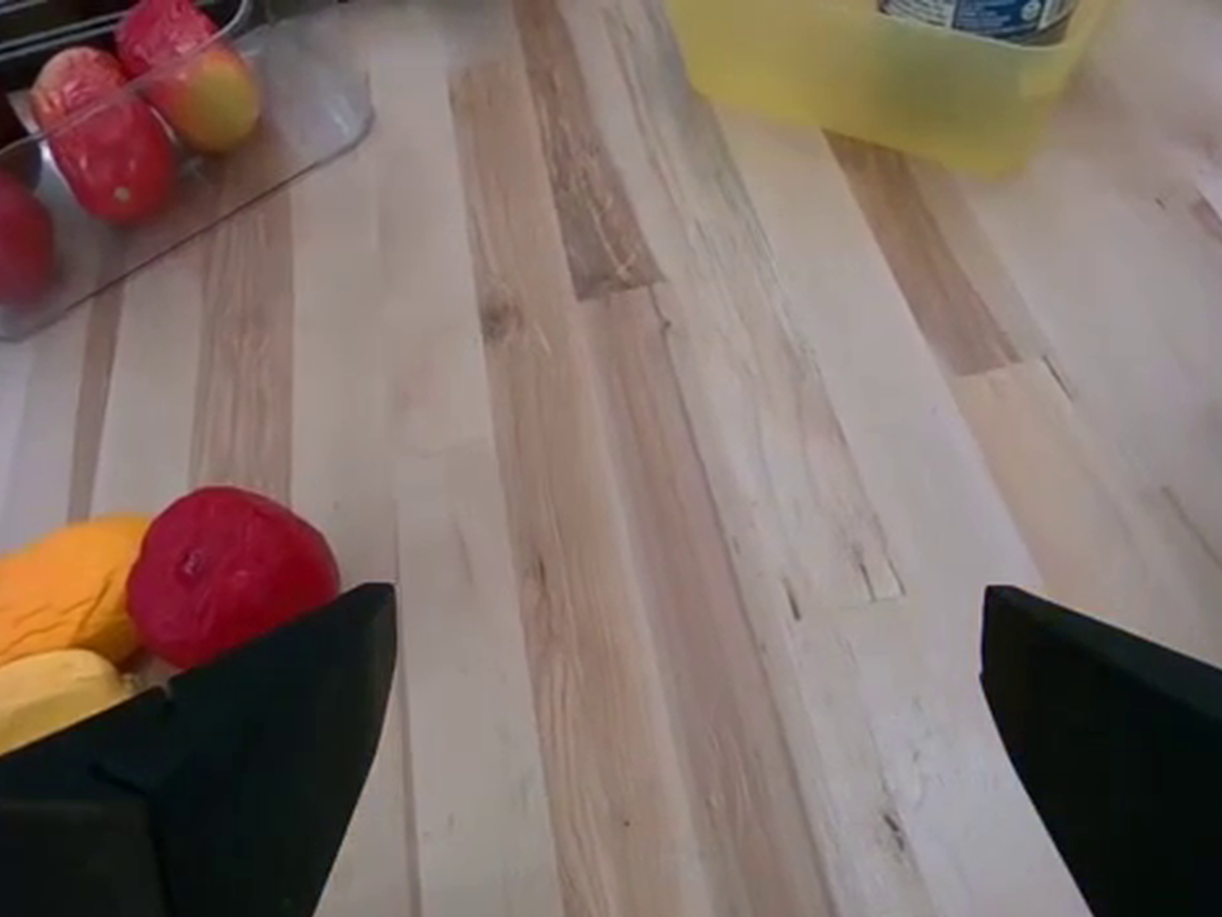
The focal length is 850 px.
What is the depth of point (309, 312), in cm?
39.7
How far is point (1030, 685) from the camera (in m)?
0.094
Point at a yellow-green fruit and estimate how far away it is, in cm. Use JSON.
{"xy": [24, 701], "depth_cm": 26.6}
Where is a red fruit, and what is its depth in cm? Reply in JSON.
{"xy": [233, 570], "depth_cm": 27.2}
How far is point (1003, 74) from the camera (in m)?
0.332
